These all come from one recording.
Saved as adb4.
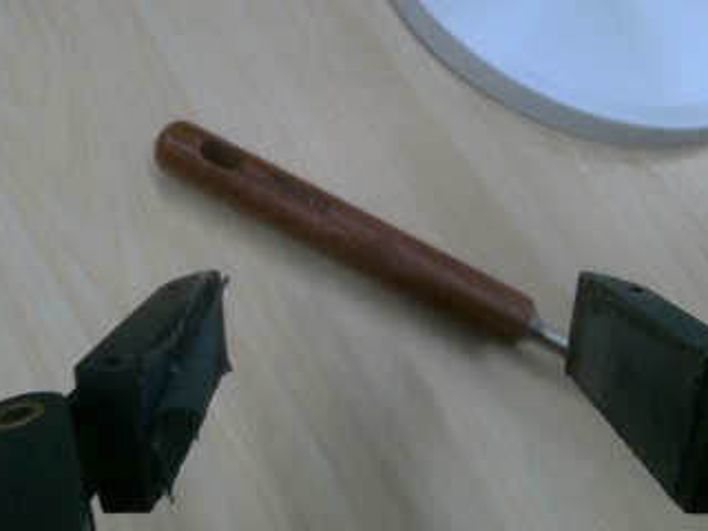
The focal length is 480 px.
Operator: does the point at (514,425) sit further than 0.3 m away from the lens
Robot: No
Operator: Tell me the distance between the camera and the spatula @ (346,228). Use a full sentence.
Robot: Relative to the camera, the spatula @ (346,228) sits at a depth of 0.141 m.
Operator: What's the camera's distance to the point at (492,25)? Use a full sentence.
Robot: The distance from the camera to the point at (492,25) is 0.191 m.
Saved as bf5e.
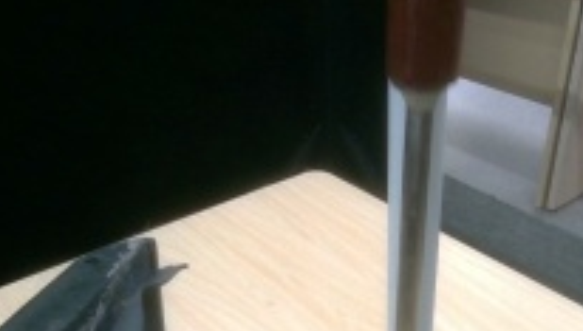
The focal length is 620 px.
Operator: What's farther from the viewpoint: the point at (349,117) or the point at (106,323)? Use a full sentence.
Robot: Ranking the point at (349,117) and the point at (106,323) by depth, the farther comes out as the point at (349,117).
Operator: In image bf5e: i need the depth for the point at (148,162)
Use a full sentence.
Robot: The point at (148,162) is at a depth of 1.273 m.
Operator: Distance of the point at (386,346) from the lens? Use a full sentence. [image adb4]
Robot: The photo places the point at (386,346) at a depth of 0.150 m.
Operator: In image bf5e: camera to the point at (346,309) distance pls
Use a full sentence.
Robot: As far as I can tell, the point at (346,309) is 0.529 m from the camera.
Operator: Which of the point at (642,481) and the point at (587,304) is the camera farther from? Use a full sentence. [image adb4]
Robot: Between the point at (642,481) and the point at (587,304), the one lying at greater depth is the point at (642,481).
